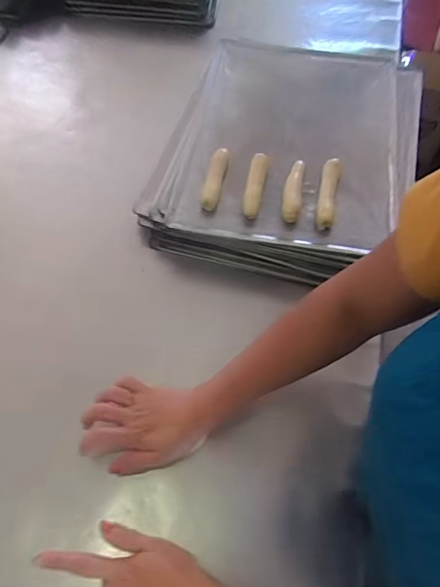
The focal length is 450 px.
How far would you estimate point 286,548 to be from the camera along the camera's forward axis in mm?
511

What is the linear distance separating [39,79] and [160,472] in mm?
821

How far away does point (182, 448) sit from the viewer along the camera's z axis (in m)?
0.531

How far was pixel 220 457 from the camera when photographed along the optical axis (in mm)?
553

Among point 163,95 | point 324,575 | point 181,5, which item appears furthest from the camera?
point 181,5

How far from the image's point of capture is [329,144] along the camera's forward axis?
0.727 metres

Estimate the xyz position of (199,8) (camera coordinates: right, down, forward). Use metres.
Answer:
(-0.045, -0.626, 0.991)

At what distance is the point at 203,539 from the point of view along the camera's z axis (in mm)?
513

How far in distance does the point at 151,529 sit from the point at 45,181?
545 mm

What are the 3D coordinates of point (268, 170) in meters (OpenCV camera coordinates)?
(0.074, -0.188, 0.688)

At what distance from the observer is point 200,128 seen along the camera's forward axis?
735mm

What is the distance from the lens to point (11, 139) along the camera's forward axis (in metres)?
0.810

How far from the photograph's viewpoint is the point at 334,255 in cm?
62.8

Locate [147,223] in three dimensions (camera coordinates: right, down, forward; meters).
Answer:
(-0.112, -0.107, 0.695)

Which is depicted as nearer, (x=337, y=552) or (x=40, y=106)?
(x=337, y=552)

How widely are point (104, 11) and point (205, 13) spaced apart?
22.5 centimetres

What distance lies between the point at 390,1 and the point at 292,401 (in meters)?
1.018

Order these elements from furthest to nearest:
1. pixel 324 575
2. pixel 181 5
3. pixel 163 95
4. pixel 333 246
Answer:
pixel 181 5 > pixel 163 95 > pixel 333 246 > pixel 324 575

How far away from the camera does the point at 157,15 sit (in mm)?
1003

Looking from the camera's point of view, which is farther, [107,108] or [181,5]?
[181,5]

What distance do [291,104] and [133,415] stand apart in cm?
56.2

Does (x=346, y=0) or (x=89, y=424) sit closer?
(x=89, y=424)

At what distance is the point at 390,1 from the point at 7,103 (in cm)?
90.5
